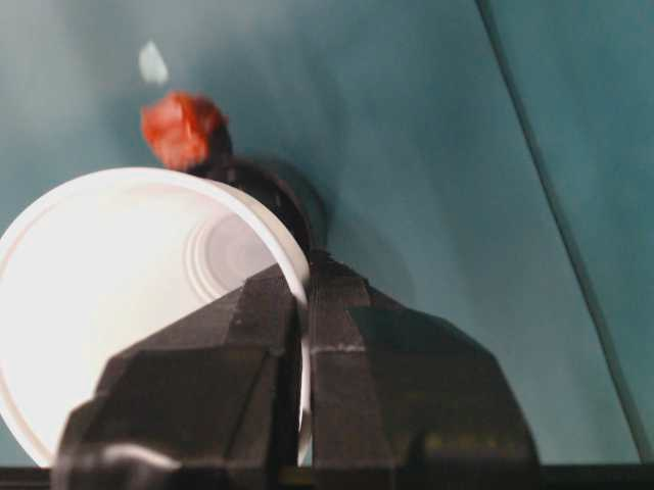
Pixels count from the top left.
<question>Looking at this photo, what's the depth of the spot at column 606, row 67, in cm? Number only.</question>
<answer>29.1</answer>
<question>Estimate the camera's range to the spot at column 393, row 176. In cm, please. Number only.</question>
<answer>31.0</answer>
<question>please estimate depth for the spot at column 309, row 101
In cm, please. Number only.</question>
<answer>30.7</answer>
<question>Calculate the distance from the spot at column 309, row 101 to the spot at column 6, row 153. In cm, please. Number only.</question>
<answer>16.0</answer>
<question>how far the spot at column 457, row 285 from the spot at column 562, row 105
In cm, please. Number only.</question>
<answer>9.8</answer>
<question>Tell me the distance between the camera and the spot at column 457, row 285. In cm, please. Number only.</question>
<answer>31.8</answer>
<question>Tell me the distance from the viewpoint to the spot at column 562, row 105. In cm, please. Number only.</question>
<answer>29.6</answer>
